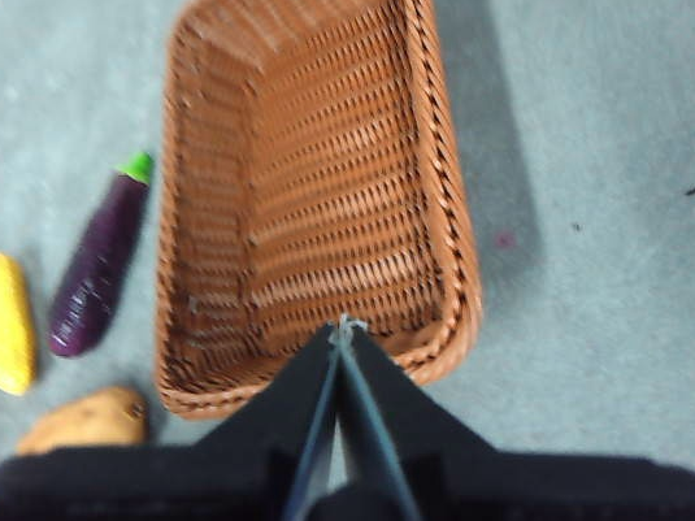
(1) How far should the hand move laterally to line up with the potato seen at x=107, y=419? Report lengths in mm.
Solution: 155 mm to the left
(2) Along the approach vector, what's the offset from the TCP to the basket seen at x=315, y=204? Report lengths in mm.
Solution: 233 mm
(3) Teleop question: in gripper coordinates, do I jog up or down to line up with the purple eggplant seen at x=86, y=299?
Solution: Down
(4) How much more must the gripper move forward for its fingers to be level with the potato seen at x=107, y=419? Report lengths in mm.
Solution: 195 mm
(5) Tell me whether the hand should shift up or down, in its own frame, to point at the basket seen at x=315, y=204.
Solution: Down
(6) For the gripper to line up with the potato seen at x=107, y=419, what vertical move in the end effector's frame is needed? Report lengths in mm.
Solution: 184 mm down
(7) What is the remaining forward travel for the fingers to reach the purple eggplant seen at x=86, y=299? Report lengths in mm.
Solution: 278 mm
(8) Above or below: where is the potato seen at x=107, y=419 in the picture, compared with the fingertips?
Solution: Below
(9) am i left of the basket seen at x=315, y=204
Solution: No
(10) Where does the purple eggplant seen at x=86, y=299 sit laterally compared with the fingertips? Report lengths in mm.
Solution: 195 mm to the left
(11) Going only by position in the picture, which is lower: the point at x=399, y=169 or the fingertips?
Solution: The fingertips
